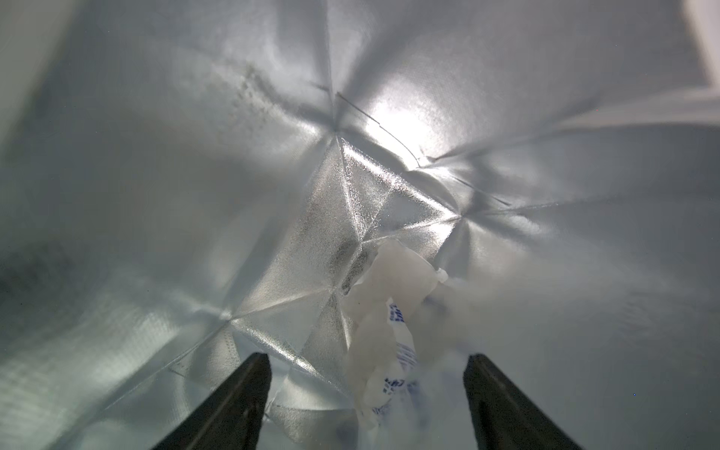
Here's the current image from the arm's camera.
Tell me the distance from the viewpoint to pixel [471, 382].
Options: 2.8 cm | 1.6 cm | 9.5 cm | 5.2 cm
Answer: 9.5 cm
Tell me how far into the scene pixel [509, 387] sits, measured from the camera.
Options: 4.1 cm | 7.6 cm | 2.3 cm | 13.9 cm
Answer: 7.6 cm
Which is at a greater distance from the camera, pixel [223, 388] or pixel [541, 407]?
Options: pixel [541, 407] | pixel [223, 388]
Answer: pixel [541, 407]
How far is pixel [259, 389] from pixel [471, 382]?
Options: 7.7 cm | 4.4 cm
Answer: 7.7 cm
I need to know if pixel [259, 389] is closer than 3.6 cm to the camera.
Options: Yes | No
Answer: No
What's the z-distance of pixel [261, 398] from the camera?
Options: 9.0 cm | 5.0 cm
Answer: 9.0 cm
If I drew a straight line from pixel [541, 407] to pixel [261, 398], how long would it be?
Options: 18.1 cm | 26.4 cm | 38.3 cm | 12.5 cm
Answer: 26.4 cm
